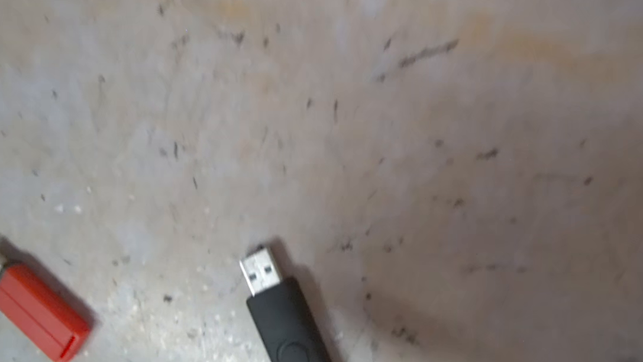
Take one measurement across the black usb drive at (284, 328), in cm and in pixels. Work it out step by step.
Actual span ≈ 1.8 cm
Opposite edges: (262, 338), (312, 317)
Span in pixels = √((312 − 262)² + (338 − 317)²) = 54 px
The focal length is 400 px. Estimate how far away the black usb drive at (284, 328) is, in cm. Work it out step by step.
Depth = focal length × actual span / span in pixels = 400 × 1.8 / 54 = 13.3 cm
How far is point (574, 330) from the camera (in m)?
0.12
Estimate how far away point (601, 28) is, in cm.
11.7
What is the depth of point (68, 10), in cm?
14.8
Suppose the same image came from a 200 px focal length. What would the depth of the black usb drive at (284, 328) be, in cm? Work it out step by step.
Depth = focal length × actual span / span in pixels = 200 × 1.8 / 54 = 6.7 cm
